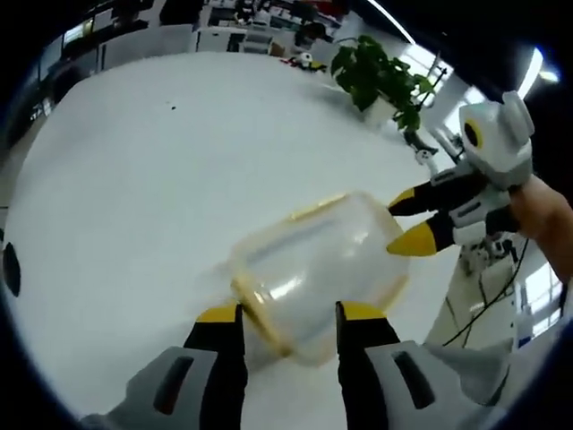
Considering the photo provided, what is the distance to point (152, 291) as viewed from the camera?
0.450 feet

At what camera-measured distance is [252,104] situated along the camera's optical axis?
366 mm

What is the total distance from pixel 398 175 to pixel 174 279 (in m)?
0.516

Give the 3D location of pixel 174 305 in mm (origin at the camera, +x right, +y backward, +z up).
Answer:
(-111, -140, -85)

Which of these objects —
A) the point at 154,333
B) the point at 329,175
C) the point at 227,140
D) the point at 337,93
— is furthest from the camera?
the point at 337,93

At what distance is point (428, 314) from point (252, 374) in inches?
11.88

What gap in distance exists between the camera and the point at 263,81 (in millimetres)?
467

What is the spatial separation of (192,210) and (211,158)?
0.091 meters

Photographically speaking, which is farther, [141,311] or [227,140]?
[227,140]

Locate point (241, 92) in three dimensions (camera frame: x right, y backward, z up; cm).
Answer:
(-12.3, -38.4, 30.1)

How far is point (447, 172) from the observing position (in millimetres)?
158

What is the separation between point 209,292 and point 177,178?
14.8cm

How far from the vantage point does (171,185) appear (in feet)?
0.664

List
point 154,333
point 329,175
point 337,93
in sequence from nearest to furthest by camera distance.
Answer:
point 154,333, point 329,175, point 337,93

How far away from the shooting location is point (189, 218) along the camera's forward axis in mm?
192

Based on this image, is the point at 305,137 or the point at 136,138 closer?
the point at 136,138

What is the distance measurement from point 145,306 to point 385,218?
28.1 cm

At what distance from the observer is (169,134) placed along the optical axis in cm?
24.2

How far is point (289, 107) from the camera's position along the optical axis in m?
0.409

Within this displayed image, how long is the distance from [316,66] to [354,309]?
0.984 metres

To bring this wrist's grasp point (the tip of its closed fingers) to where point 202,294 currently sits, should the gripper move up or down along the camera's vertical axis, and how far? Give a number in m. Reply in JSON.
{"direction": "down", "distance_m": 0.025}

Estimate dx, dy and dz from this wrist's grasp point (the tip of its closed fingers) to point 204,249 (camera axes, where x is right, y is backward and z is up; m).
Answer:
(-0.088, -0.057, 0.015)

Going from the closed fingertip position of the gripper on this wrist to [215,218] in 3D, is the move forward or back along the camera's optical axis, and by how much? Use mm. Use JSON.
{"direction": "forward", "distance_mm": 80}

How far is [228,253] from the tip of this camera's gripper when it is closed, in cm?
9.2

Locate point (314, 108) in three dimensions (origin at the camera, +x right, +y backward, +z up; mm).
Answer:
(63, -459, 292)

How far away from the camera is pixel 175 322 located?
5.20 inches

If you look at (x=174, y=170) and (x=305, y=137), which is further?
(x=305, y=137)
